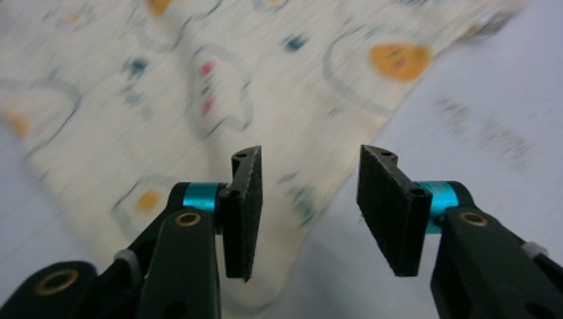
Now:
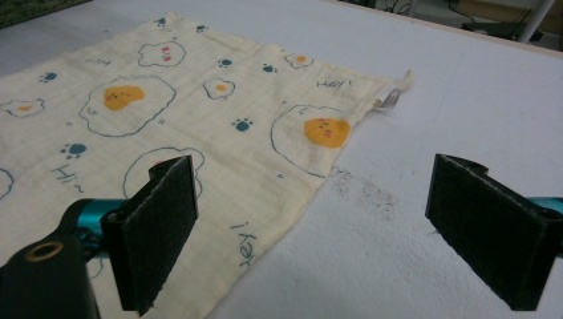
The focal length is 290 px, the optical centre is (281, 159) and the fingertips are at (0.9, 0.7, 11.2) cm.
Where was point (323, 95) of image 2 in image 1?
[400, 14]
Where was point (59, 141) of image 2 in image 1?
[116, 57]
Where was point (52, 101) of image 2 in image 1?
[100, 9]
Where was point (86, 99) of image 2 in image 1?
[134, 4]
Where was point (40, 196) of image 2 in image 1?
[108, 121]
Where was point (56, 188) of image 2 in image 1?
[123, 114]
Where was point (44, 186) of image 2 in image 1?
[109, 111]
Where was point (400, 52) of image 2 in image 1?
out of view
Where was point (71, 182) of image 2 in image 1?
[138, 108]
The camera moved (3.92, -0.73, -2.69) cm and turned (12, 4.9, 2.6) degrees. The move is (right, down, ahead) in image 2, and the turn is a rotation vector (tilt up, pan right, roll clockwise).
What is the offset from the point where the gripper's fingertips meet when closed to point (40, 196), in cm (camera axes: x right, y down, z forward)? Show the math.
In image 1: (108, 121)
Lens distortion: small
Corrected for the turn = (108, 121) rotated by (-12, -4.9, -2.6) degrees = (73, 191)
Parallax in x = 73 - 40 = 33 px
Pixels from centre = 73 - 281 = -208 px
Depth = (focal length * move right - pixels from centre * move ahead) / parallax = (290 * 3.92 - (-208) * (-2.69)) / 33 = (1136.8 - 559.52) / 33 = 577.28 / 33 = 17.5 cm
Right of the camera: about -14.7 cm
Down from the camera: about 2.3 cm
From the fingertips = (right, down, depth) - fingertips = (-14.7, 2.3, 17.5) - (0.9, 0.7, 11.2) = (-15.6, 1.6, 6.3) cm
Between the fingers? no
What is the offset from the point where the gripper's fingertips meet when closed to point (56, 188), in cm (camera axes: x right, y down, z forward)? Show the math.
In image 1: (123, 114)
Lens distortion: small
Corrected for the turn = (123, 114) rotated by (-12, -4.9, -2.6) degrees = (90, 182)
Parallax in x = 90 - 56 = 34 px
Pixels from centre = 90 - 281 = -191 px
Depth = (focal length * move right - pixels from centre * move ahead) / parallax = (290 * 3.92 - (-191) * (-2.69)) / 34 = (1136.8 - 513.79) / 34 = 623.01 / 34 = 18.3 cm
Right of the camera = (x - centre x) * depth / focal length = (56 - 281) * 18.3 / 290 = -14.2 cm
Down from the camera = (y - centre y) * depth / focal length = (188 - 159) * 18.3 / 290 = 1.8 cm
From the fingertips = (right, down, depth) - fingertips = (-14.2, 1.8, 18.3) - (0.9, 0.7, 11.2) = (-15.1, 1.1, 7.1) cm
Between the fingers? no
